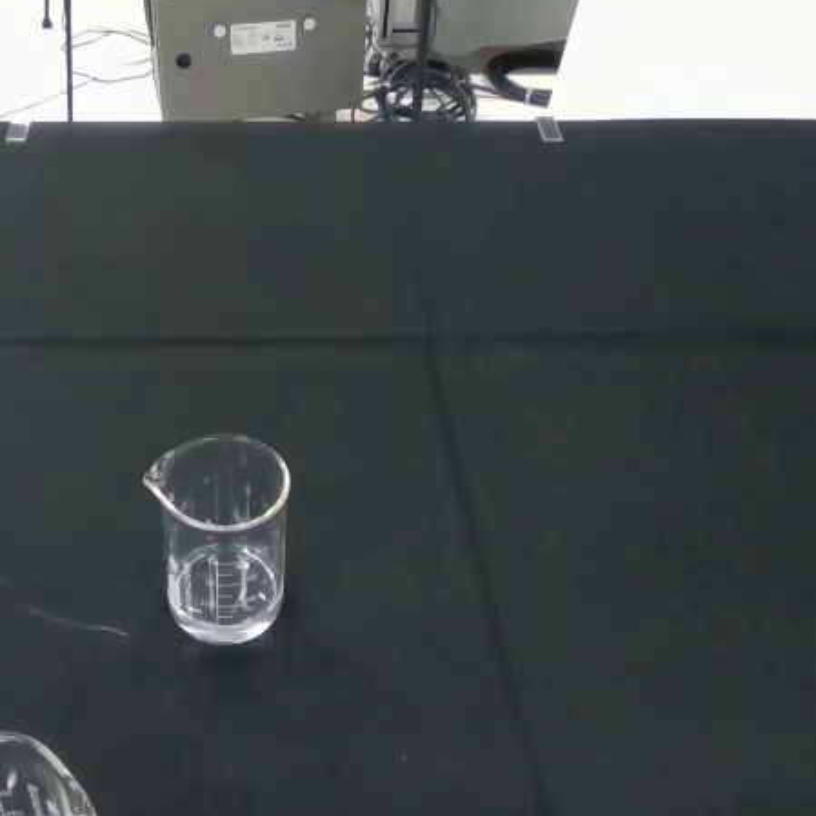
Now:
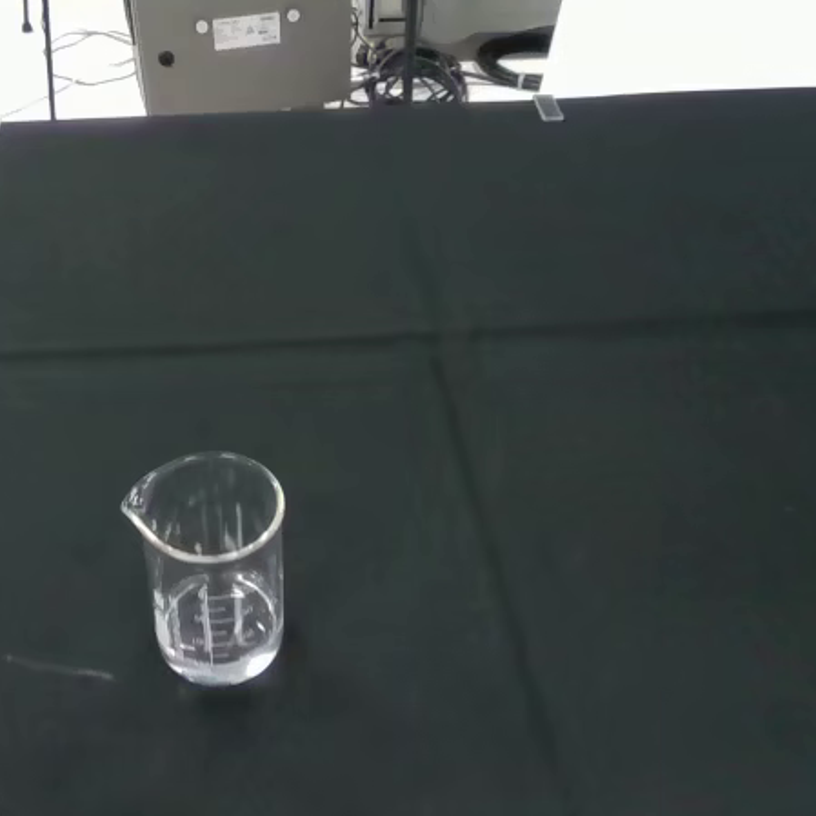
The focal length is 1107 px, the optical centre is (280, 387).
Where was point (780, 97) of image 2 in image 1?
[768, 127]
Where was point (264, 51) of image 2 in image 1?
[279, 57]
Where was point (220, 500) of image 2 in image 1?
[232, 479]
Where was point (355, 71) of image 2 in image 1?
[367, 80]
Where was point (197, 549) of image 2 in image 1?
[208, 522]
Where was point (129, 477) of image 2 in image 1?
[148, 454]
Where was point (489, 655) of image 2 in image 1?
[468, 628]
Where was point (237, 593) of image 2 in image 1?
[242, 562]
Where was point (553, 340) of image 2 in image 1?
[541, 347]
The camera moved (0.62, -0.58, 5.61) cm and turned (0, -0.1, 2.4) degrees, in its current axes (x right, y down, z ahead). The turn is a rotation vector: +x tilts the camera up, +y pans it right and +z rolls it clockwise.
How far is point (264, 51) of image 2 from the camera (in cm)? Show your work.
Same point in image 1: (279, 57)
Lens distortion: small
With the camera's turn undone = (279, 57) rotated by (0, 0.1, -2.4) degrees = (267, 57)
Disparity in y = 57 - 51 = 6 px, too small to triangulate
Estimated depth ≈ 205.5 cm
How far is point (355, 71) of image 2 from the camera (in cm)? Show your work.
Same point in image 1: (367, 80)
Lens distortion: small
With the camera's turn undone = (367, 80) rotated by (0, 0.1, -2.4) degrees = (356, 77)
Disparity in y = 77 - 71 = 6 px, too small to triangulate
Estimated depth ≈ 237.7 cm
